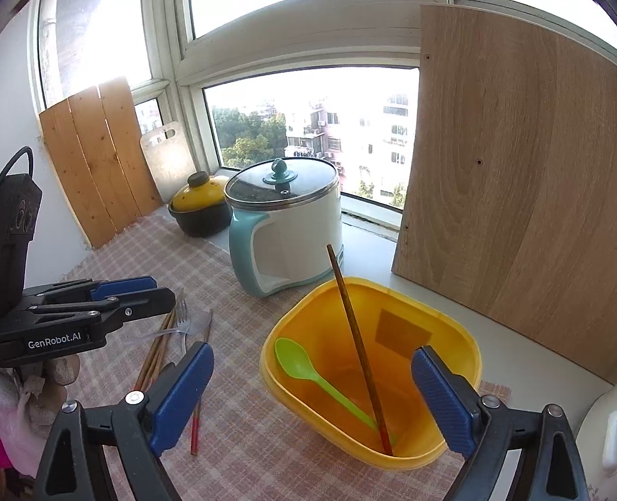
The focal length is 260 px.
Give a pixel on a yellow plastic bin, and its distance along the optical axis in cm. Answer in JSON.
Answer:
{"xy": [457, 337], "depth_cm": 16.4}

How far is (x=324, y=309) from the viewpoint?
8.45 inches

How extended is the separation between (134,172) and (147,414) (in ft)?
2.511

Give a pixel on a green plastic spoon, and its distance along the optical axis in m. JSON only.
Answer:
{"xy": [308, 373], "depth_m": 0.188}

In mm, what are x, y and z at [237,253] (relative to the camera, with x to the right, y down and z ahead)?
(-86, 3, 310)

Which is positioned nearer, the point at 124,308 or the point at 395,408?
the point at 124,308

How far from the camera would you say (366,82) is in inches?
15.32

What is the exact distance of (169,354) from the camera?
1.042ft

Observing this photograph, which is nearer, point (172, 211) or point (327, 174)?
point (327, 174)

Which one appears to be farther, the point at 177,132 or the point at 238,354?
the point at 177,132

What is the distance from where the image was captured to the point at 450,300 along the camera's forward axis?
0.351 m

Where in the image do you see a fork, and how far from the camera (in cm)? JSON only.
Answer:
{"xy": [183, 317], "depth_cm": 36.7}

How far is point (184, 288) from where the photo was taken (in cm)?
42.3

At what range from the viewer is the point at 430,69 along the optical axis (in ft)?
0.779

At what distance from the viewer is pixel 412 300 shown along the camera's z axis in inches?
7.44

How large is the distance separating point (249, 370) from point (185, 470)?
157mm

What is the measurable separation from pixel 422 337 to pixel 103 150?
80.1 cm

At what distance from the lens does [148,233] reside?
0.591 m

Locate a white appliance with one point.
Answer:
[610,434]

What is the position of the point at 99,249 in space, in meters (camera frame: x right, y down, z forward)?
(-0.598, -0.018, 0.575)

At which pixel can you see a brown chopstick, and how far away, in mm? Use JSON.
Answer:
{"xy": [359, 349], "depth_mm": 203}

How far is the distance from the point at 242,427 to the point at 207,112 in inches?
32.04
